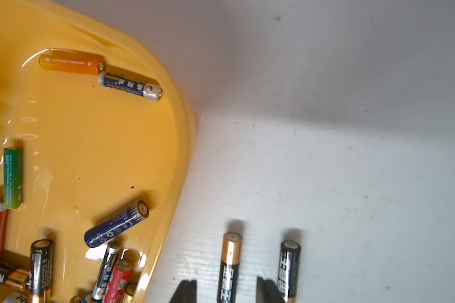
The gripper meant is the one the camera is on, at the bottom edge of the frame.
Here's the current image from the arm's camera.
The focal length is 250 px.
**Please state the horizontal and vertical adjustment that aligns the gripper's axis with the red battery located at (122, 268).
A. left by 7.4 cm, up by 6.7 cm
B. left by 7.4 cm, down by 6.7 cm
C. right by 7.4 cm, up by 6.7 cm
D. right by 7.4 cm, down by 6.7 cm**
B.

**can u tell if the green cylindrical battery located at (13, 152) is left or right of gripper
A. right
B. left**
B.

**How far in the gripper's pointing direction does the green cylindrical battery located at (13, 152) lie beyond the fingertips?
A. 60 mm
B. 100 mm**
B.

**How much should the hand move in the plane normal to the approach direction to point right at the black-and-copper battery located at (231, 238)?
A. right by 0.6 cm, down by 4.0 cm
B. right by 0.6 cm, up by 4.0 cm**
A.

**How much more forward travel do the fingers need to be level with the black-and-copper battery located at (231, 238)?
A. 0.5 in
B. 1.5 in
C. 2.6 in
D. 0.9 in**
C.

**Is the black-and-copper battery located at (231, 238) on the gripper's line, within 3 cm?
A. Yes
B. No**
B.

